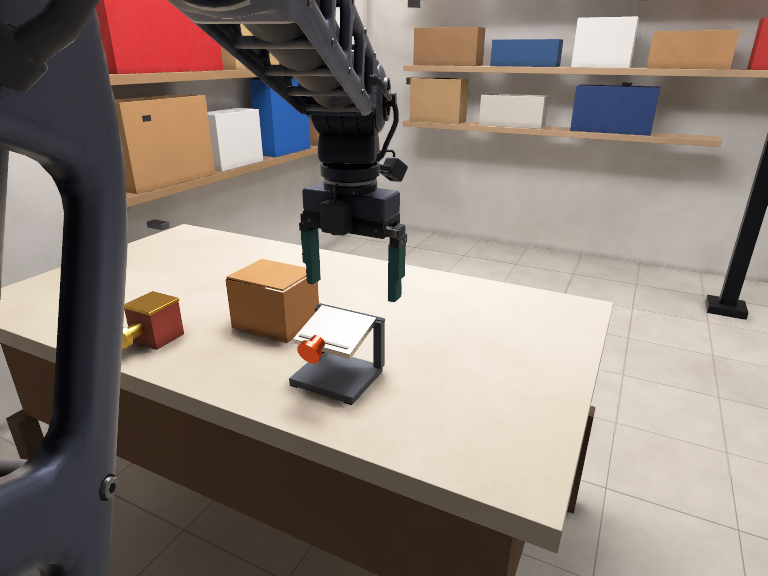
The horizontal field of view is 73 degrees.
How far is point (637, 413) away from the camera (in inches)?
92.60

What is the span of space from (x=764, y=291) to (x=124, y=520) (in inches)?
156.69

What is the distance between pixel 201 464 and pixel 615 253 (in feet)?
11.959

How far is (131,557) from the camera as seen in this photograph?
1675 millimetres

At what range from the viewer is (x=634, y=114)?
11.075ft

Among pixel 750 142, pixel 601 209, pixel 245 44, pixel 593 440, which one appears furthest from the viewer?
pixel 601 209

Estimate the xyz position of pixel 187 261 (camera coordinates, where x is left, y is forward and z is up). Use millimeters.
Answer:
(684, 1823, 92)

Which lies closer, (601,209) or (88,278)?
(88,278)

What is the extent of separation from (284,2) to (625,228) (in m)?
4.175

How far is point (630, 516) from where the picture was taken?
1.829m

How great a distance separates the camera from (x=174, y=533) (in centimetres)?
175.9

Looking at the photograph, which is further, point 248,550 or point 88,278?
point 248,550

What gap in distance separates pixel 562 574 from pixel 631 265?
2.919 metres

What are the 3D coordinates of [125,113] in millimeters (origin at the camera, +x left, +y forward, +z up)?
(1104, 2235, 745)

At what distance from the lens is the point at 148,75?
227.8cm

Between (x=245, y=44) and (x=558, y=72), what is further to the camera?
(x=558, y=72)

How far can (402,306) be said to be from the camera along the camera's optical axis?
150.4 centimetres

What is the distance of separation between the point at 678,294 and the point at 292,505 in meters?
3.215

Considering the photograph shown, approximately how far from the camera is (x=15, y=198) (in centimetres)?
212.0

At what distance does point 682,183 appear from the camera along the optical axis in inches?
145.81

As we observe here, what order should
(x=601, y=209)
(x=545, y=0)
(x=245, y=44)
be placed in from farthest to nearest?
(x=601, y=209)
(x=545, y=0)
(x=245, y=44)

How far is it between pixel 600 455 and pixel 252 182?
2.540 metres

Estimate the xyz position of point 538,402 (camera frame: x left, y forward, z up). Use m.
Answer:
(-0.322, 1.093, -0.239)
